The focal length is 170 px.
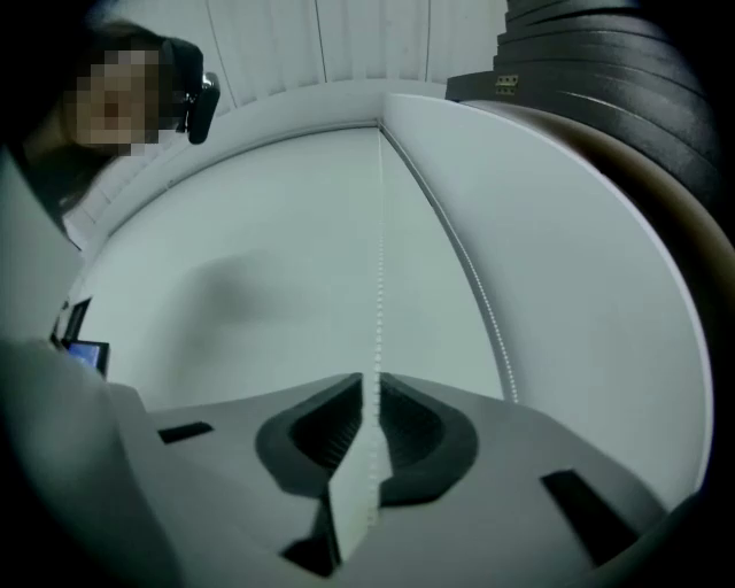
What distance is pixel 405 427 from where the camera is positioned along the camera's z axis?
2.95 inches

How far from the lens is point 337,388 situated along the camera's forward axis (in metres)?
0.082

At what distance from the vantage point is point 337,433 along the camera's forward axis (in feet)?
0.244

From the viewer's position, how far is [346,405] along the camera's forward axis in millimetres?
84

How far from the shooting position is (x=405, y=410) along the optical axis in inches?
2.99

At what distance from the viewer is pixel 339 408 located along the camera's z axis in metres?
0.077

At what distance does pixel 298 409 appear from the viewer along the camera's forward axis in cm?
5.8

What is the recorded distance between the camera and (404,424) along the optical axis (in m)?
0.076

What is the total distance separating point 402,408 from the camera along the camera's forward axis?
7.8 cm
